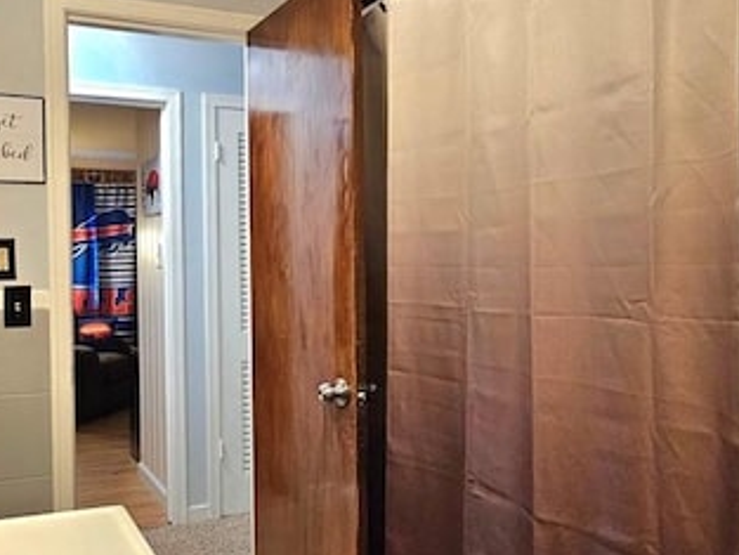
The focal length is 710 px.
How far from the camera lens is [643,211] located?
123cm

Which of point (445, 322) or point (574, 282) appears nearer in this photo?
point (574, 282)

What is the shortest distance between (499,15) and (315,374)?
919mm

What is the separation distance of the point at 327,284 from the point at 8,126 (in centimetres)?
97

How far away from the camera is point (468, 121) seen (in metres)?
1.58

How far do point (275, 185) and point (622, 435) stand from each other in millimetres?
1184

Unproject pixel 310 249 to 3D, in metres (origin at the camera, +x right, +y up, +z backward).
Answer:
(-0.16, 0.07, -1.87)

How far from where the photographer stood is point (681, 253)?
1163 mm

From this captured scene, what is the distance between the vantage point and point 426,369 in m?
1.68

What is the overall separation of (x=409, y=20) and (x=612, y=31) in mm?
608

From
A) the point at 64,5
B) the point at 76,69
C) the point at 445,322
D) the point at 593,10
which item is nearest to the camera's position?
the point at 593,10

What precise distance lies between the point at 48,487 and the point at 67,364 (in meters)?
0.35

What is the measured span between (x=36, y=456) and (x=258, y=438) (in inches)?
26.9

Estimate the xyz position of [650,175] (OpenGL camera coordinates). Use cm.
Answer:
(41, 15, -121)

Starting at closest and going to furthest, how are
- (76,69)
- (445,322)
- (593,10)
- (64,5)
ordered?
(593,10)
(445,322)
(64,5)
(76,69)

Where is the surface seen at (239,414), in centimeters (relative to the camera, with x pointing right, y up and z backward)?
(-62, -65, -324)

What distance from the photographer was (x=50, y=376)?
185cm

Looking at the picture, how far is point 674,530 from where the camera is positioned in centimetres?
116

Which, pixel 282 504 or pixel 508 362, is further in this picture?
pixel 282 504

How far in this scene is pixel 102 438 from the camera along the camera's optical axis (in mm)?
5023

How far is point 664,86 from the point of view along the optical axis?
1192mm

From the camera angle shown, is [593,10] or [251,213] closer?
[593,10]

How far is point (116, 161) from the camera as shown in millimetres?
5943
